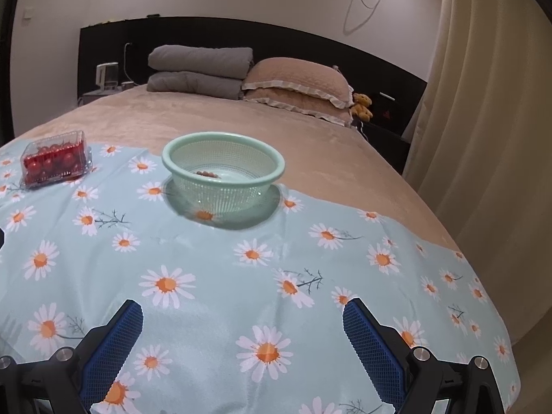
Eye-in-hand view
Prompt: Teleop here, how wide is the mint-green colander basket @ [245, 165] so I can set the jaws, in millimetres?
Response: 170 mm

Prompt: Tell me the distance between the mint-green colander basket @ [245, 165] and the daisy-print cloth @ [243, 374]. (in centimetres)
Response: 40.0 cm

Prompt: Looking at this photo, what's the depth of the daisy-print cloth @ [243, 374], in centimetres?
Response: 21.1 cm

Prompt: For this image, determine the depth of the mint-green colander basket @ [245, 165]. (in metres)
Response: 0.504 m

